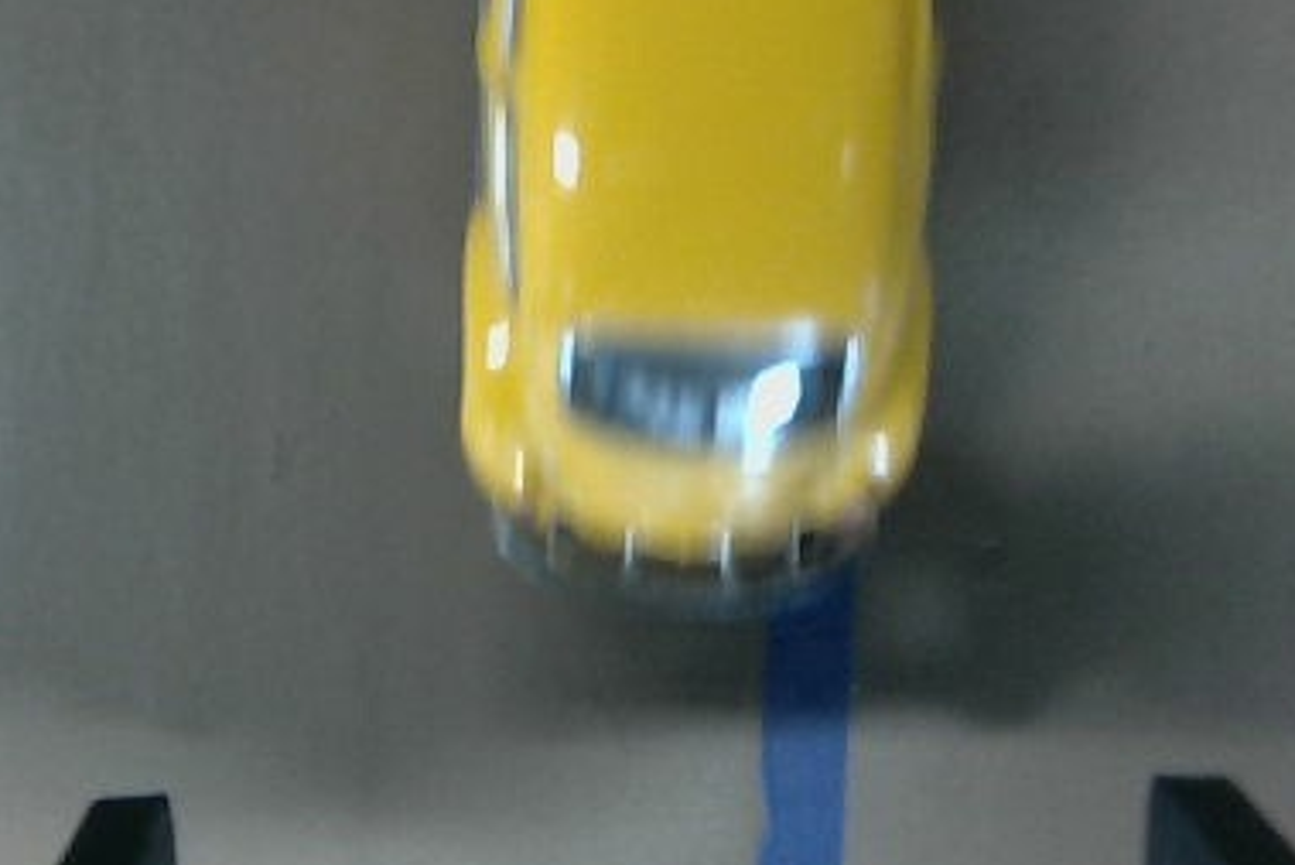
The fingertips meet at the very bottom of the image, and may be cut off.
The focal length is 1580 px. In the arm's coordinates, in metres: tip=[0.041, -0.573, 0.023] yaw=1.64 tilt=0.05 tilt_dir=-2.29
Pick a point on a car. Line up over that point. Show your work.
Car: pixel (709, 94)
Going straight down, the gripper lands at: (638, 738)
Error right in the image ≈ 0.005 m
Error up in the image ≈ 0.075 m
Image right, in the arm's axes = (cos(yaw), sin(yaw)) = (cos(1.64), sin(1.64)) = (-0.069, 0.998)
Image up, in the arm's axes = (-sin(yaw), cos(yaw)) = (-0.998, -0.069)
Move = error right × image right + error up × image up = 0.005 × (-0.069, 0.998) + 0.075 × (-0.998, -0.069) = (-0.075, 0.000) m
New position = tip + move = (0.041, -0.573) + (-0.075, 0.000) = (-0.034, -0.573) m
Length of the move = √((-0.075)² + 0.000²) = 0.075 m
Already lined up (within 0.02 m)? 0.075 ≥ 0.02, so no
